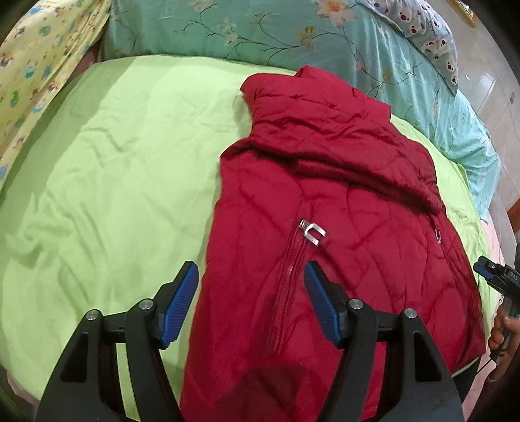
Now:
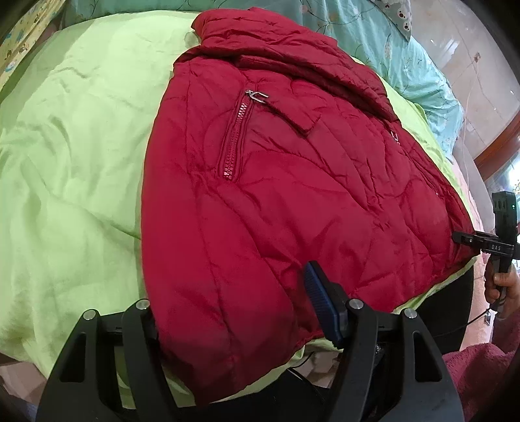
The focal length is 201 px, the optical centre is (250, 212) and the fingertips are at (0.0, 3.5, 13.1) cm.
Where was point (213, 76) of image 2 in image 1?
[266, 197]
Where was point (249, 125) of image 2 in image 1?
[299, 277]
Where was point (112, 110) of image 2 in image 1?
[151, 224]
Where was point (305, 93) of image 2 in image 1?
[360, 209]
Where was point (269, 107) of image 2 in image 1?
[322, 251]
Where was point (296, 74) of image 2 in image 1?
[353, 181]
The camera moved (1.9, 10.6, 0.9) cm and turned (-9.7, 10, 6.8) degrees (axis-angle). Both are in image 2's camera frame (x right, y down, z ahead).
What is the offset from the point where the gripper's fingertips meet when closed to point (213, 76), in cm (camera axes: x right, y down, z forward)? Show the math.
In image 1: (266, 197)
Lens distortion: too large to triangulate
Estimated depth: about 18.5 cm
Right of the camera: about -4.2 cm
Down from the camera: about -15.3 cm
From the fingertips = (right, down, depth) - fingertips = (-4.2, -15.3, 18.5) - (0.0, 3.5, 13.1) = (-4.2, -18.8, 5.4) cm
Would closing now pinch that exact spot? no
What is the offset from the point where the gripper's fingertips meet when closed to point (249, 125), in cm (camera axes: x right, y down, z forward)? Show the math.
In image 1: (299, 277)
Lens distortion: too large to triangulate
Estimated depth: about 17.2 cm
Right of the camera: about -0.1 cm
Down from the camera: about -7.9 cm
From the fingertips = (right, down, depth) - fingertips = (-0.1, -7.9, 17.2) - (0.0, 3.5, 13.1) = (-0.1, -11.4, 4.1) cm
Would closing now pinch that exact spot? no
